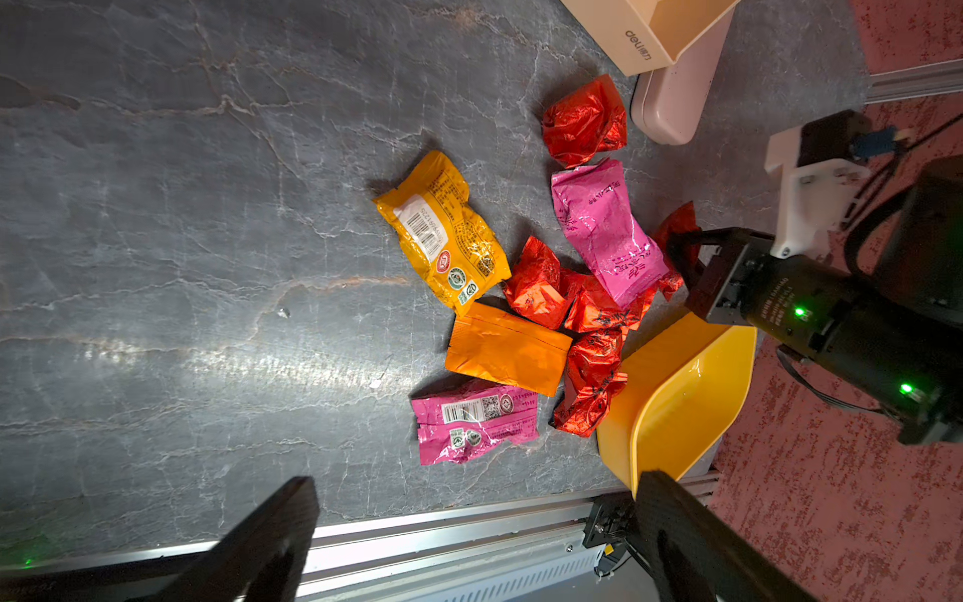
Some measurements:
Operator: For someone opposite the camera, to bring the yellow barcode packet located at <449, 245> closer to the pink printed packet located at <620, 254>, should I say move it to your left or right?
A) right
B) left
Robot: B
Operator: Numbering them 1 and 2 from the right in this photo, which gets number 1, the pink printed packet located at <620, 254> or the yellow barcode packet located at <449, 245>?
A) the pink printed packet
B) the yellow barcode packet
Robot: A
